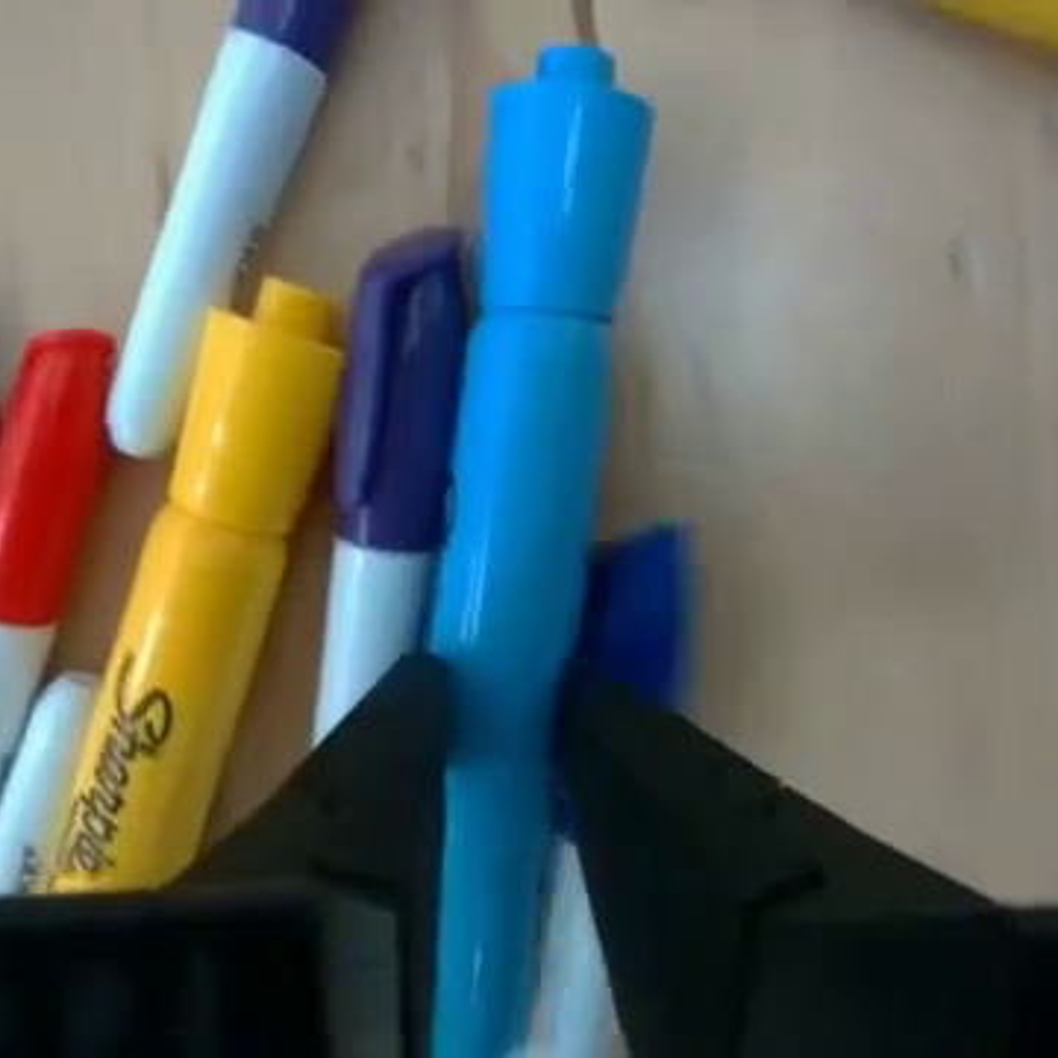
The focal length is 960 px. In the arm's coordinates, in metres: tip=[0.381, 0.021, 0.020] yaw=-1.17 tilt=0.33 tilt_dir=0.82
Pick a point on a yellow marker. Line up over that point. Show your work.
Yellow marker: at (166, 648)
Where the gripper would land: (519, 703)
Gap right in the picture ≈ -0.039 m
Gap up in the picture ≈ 0.007 m
Picture right, in the arm's axes = (cos(yaw), sin(yaw)) = (cos(-1.17), sin(-1.17)) = (0.390, -0.921)
Picture up, in the arm's axes = (-sin(yaw), cos(yaw)) = (0.921, 0.390)
Move = gap right × picture right + gap up × picture up = -0.039 × (0.390, -0.921) + 0.007 × (0.921, 0.390) = (-0.009, 0.039) m
Target = tip + move = (0.381, 0.021) + (-0.009, 0.039) = (0.372, 0.060) m
Length of the move = √((-0.009)² + 0.039²) = 0.040 m
Lined up before moving (within 0.02 m)? 0.040 ≥ 0.02, so no
